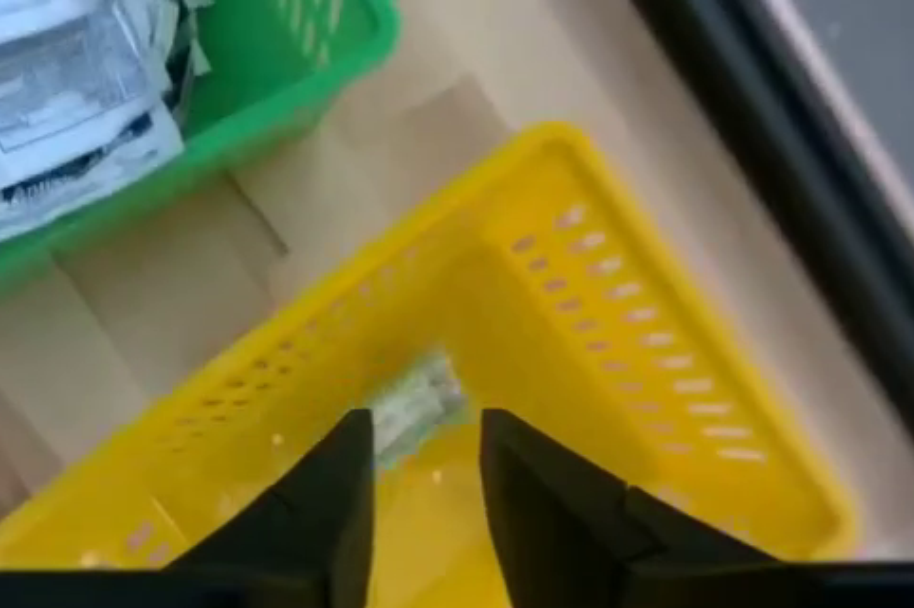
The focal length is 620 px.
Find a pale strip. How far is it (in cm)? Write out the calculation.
Position in the image: (416, 410)
Opposite edges: (392, 387), (429, 437)
Apparent size = √((429 − 392)² + (437 − 387)²) = 62 px
True size ≈ 1.8 cm
Depth = focal length × true size / apparent size = 620 × 1.8 / 62 = 18.0 cm
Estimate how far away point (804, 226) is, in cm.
18.1
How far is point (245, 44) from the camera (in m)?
0.174
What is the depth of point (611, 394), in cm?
18.0
